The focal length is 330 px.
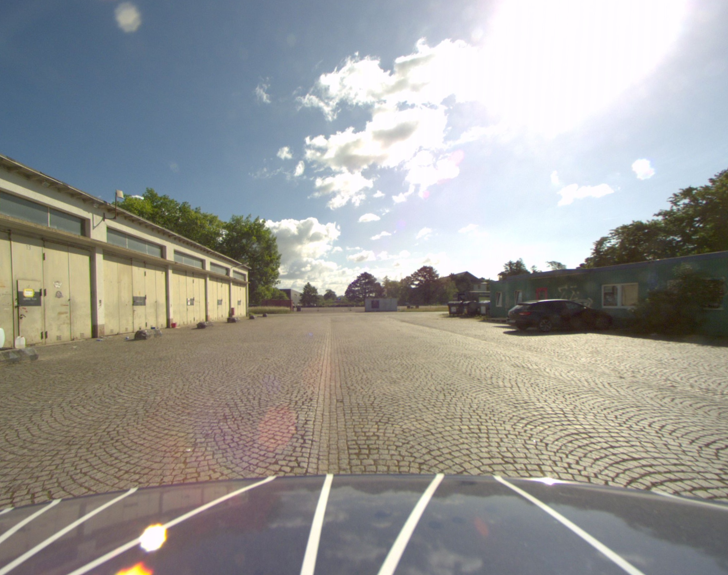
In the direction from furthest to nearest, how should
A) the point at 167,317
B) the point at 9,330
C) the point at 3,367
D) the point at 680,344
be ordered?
the point at 167,317
the point at 680,344
the point at 9,330
the point at 3,367

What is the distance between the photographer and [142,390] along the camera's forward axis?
5.55 m

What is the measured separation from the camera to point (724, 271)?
12.9 m

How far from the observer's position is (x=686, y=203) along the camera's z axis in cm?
3780

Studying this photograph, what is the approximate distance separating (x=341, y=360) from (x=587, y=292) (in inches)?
604

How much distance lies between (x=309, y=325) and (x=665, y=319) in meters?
18.5

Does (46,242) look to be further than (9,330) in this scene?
Yes

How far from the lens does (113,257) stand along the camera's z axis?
13.5m

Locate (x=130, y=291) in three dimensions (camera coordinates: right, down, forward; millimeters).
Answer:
(-11307, 203, 14589)

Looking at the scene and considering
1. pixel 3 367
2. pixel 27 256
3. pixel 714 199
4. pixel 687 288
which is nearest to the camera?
pixel 3 367

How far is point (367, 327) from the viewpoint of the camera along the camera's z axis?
66.6 ft

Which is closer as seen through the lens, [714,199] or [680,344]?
[680,344]

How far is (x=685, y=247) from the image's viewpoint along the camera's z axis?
126 ft

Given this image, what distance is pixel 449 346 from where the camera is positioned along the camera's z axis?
11.9 metres

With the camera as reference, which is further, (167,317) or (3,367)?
(167,317)

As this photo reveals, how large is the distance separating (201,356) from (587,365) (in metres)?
10.6

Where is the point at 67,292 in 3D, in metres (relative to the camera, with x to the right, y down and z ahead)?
(-10.93, 0.17, 10.87)

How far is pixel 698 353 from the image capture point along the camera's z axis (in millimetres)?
10381

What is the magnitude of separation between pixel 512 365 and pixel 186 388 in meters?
7.71

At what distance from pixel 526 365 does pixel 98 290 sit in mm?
15497

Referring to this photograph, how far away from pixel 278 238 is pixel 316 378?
118ft

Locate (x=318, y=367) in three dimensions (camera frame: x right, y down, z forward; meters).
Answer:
(-1.23, 2.07, 8.22)

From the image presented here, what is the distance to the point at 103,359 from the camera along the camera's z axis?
8.17 meters
